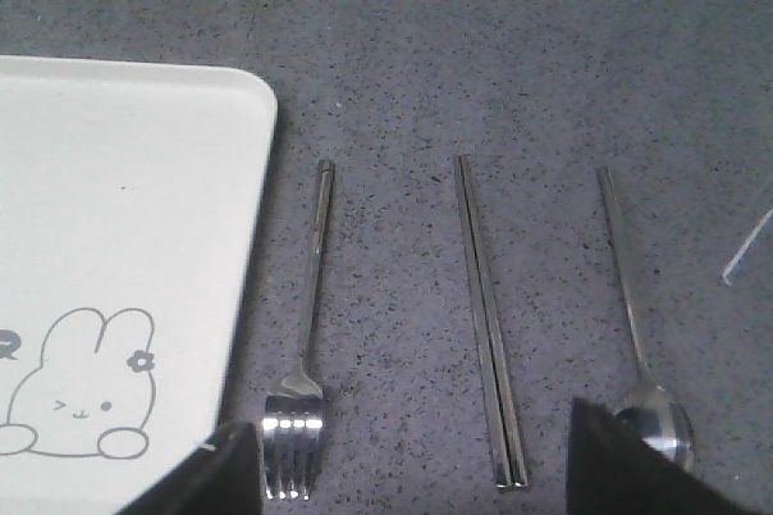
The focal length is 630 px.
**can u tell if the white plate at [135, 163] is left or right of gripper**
left

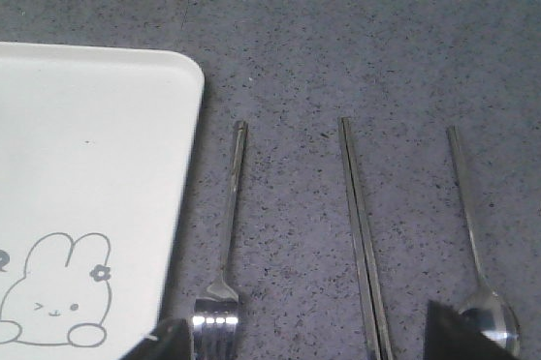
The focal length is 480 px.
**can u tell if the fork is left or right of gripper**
left

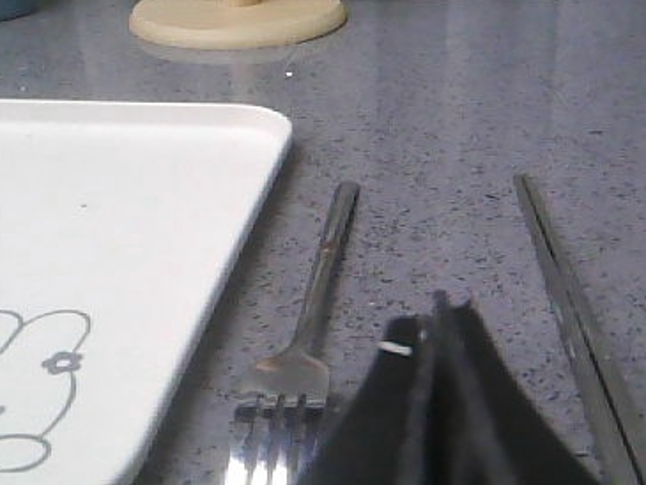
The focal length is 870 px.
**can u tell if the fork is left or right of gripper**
left

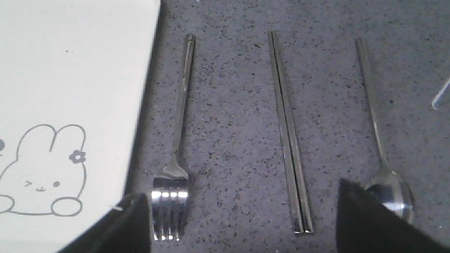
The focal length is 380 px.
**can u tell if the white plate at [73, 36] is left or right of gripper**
left

